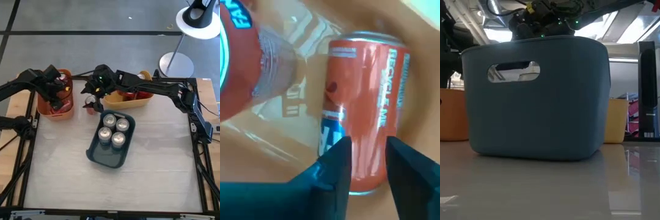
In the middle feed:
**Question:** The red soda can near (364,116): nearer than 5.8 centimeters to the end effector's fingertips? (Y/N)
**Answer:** Y

